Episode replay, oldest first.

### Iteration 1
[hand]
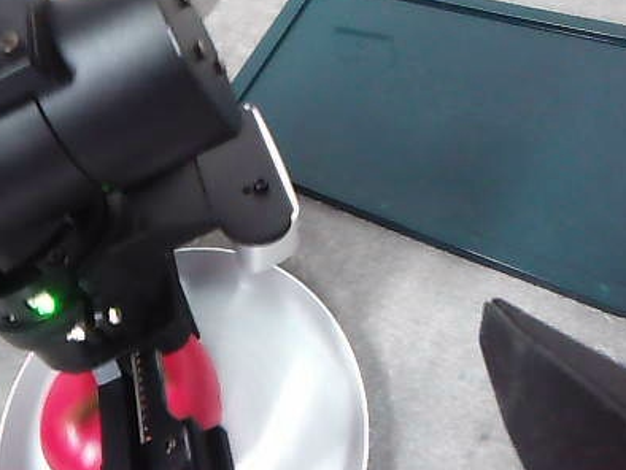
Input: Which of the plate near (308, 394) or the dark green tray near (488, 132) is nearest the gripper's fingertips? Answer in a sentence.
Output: The plate — that one's closer.

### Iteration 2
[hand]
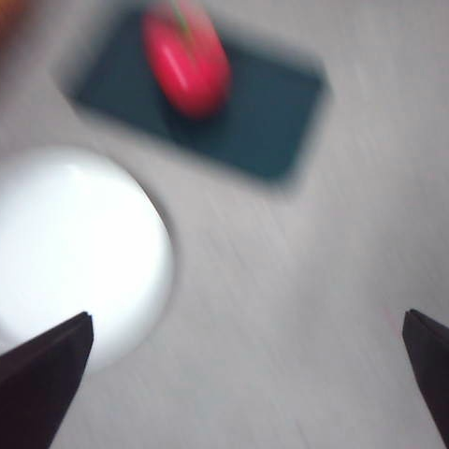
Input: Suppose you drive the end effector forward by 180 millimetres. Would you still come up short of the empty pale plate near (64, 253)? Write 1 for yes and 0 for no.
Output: 1
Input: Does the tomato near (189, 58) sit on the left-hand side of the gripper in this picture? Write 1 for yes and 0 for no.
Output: 1
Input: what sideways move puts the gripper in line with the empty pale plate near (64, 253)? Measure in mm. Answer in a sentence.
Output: It comes to 174 millimetres left.
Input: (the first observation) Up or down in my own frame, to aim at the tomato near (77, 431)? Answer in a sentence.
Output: It's down.
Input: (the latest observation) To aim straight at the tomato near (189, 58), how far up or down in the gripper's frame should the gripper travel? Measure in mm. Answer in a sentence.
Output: Go 73 millimetres up.
